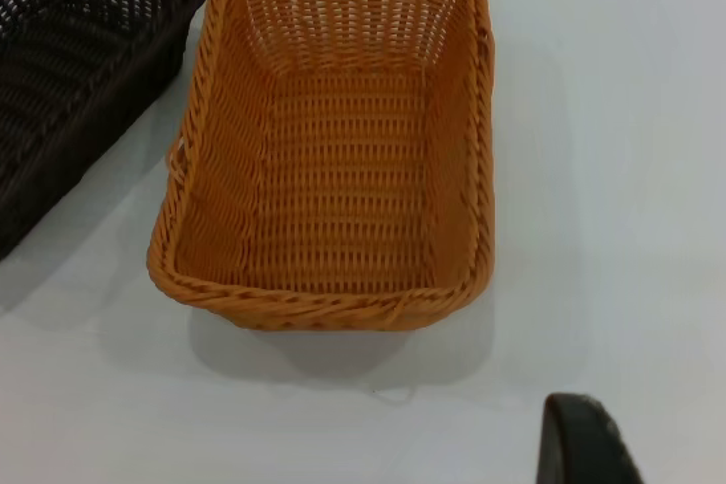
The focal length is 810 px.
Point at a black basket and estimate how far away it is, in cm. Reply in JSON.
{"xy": [45, 78], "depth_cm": 64.2}
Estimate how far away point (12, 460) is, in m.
0.484
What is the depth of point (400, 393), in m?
0.492
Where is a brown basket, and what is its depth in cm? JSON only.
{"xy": [336, 145], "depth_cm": 59.0}
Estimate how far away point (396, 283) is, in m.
0.526
